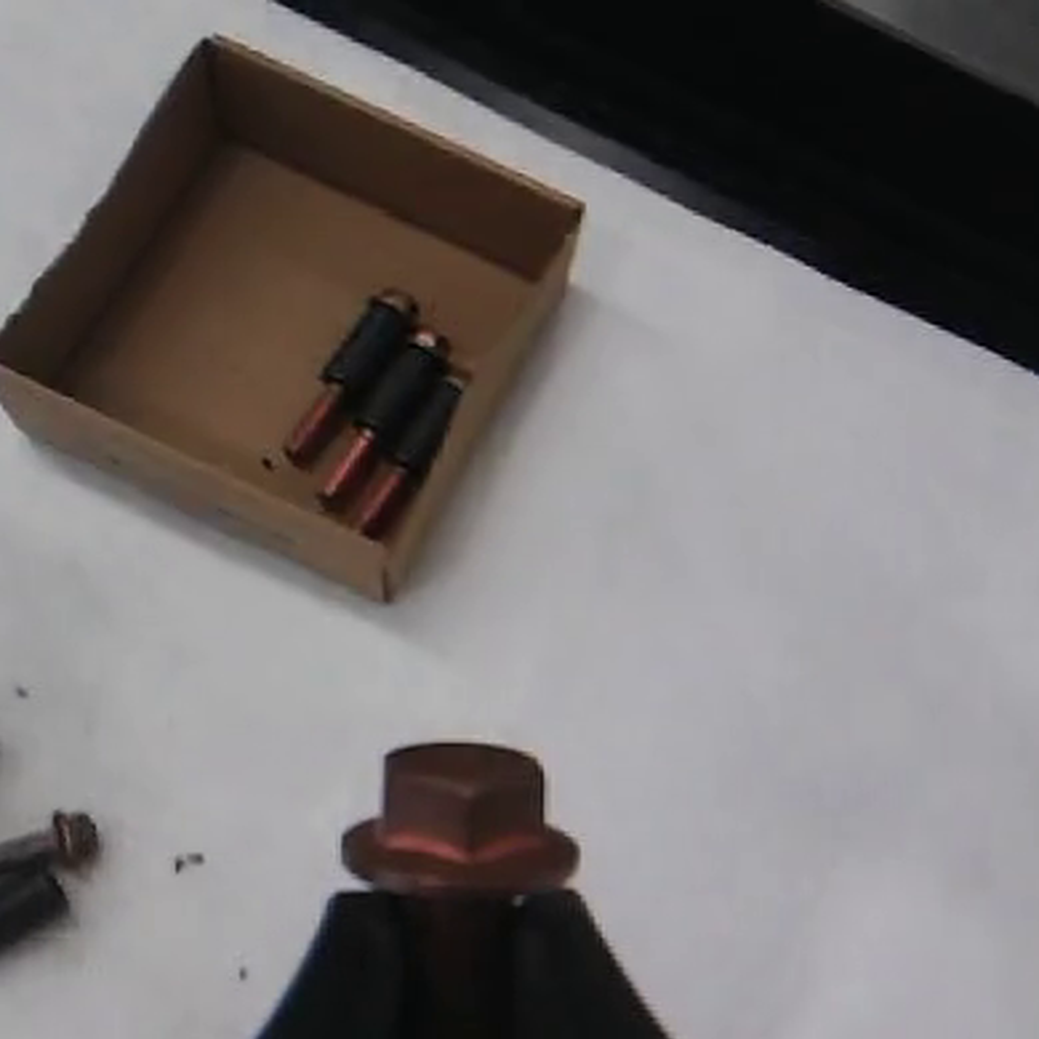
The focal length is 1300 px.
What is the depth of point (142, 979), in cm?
43.1
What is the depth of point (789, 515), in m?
0.49
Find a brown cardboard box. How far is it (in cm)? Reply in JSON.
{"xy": [267, 201], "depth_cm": 52.5}
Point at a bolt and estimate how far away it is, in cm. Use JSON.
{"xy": [67, 845], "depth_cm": 43.1}
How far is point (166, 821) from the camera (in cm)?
44.7
